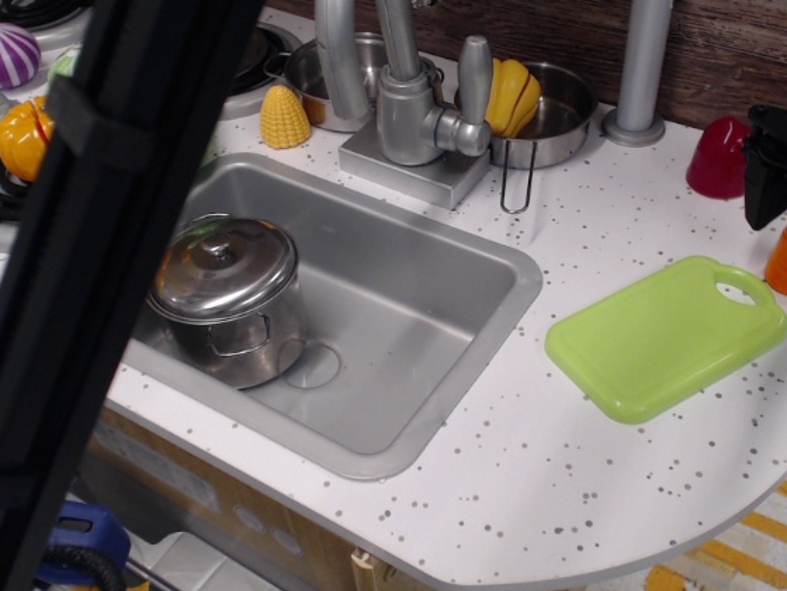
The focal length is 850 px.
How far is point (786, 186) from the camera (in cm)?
48.1
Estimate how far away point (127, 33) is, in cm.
14.8
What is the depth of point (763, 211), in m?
0.483
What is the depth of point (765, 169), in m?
0.457
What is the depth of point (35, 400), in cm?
16.8
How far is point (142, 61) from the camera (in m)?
0.146
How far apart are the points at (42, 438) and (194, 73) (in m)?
0.081
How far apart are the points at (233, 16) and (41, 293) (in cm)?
6.3
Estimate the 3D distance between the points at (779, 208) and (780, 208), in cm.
0.2
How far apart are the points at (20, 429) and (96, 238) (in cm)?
4.3
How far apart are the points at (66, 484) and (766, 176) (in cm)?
38.9
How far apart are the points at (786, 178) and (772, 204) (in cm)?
2.6
